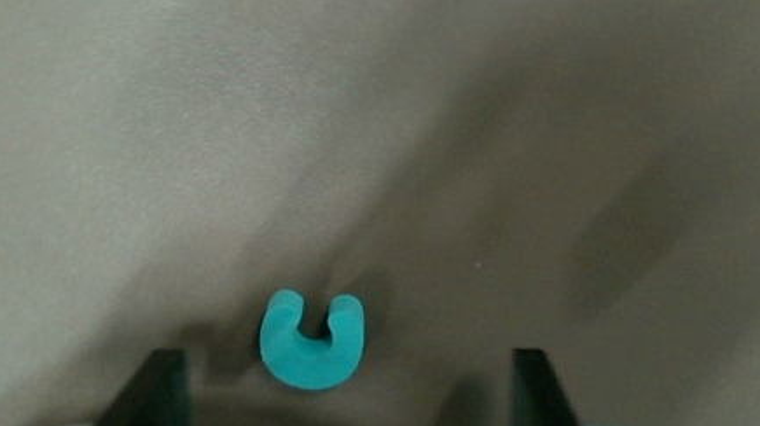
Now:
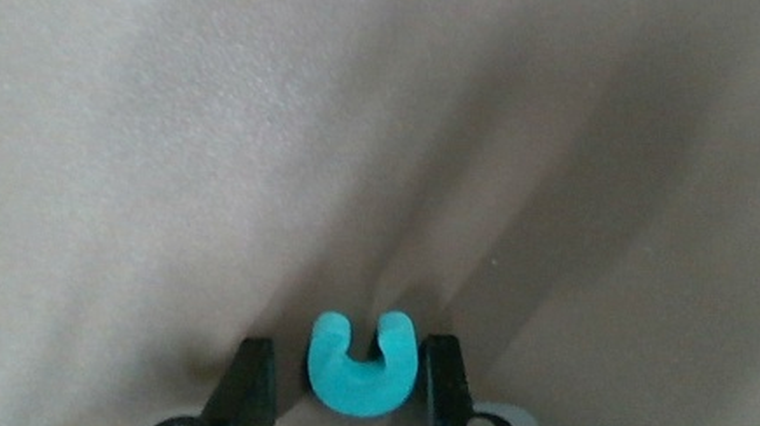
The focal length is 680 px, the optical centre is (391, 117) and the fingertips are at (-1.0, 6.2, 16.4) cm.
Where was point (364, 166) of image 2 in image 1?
[368, 160]
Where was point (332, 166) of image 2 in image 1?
[339, 156]
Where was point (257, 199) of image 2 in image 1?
[264, 178]
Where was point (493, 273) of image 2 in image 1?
[477, 273]
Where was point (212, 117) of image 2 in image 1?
[232, 96]
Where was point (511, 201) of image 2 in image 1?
[503, 204]
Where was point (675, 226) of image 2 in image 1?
[655, 231]
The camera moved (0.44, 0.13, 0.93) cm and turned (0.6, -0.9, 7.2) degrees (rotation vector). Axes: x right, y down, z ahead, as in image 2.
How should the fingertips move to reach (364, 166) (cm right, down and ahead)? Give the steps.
In image 1: (368, 160)
Lens distortion: small
Without the rotation = (368, 160) rotated by (-0.6, 0.9, -7.2) degrees = (385, 169)
Parallax in x = 385 - 364 = 21 px
Pixels from centre = 385 - 391 = -6 px
Depth = (focal length × move right - pixels from centre × move ahead) / parallax = (680 × 0.44 - (-6) × 0.93) / 21 = (299.2 - (-5.58)) / 21 = 304.78 / 21 = 14.5 cm
Right of the camera = (x - centre x) × depth / focal length = (364 - 391) × 14.5 / 680 = -0.6 cm
Down from the camera = (y - centre y) × depth / focal length = (166 - 117) × 14.5 / 680 = 1.0 cm
Offset = (right, down, depth) - fingertips = (-0.6, 1.0, 14.5) - (-1.0, 6.2, 16.4) = (0.4, -5.2, -1.9) cm
Would closing now pinch that exact spot? no
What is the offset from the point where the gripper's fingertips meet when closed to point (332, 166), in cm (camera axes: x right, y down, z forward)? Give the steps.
In image 1: (339, 156)
Lens distortion: small
Without the rotation = (339, 156) rotated by (-0.6, 0.9, -7.2) degrees = (355, 169)
Parallax in x = 355 - 332 = 23 px
Pixels from centre = 355 - 391 = -36 px
Depth = (focal length × move right - pixels from centre × move ahead) / parallax = (680 × 0.44 - (-36) × 0.93) / 23 = (299.2 - (-33.48)) / 23 = 332.68 / 23 = 14.5 cm
Right of the camera = (x - centre x) × depth / focal length = (332 - 391) × 14.5 / 680 = -1.3 cm
Down from the camera = (y - centre y) × depth / focal length = (166 - 117) × 14.5 / 680 = 1.0 cm
Offset = (right, down, depth) - fingertips = (-1.3, 1.0, 14.5) - (-1.0, 6.2, 16.4) = (-0.3, -5.2, -1.9) cm
Would closing now pinch that exact spot? no
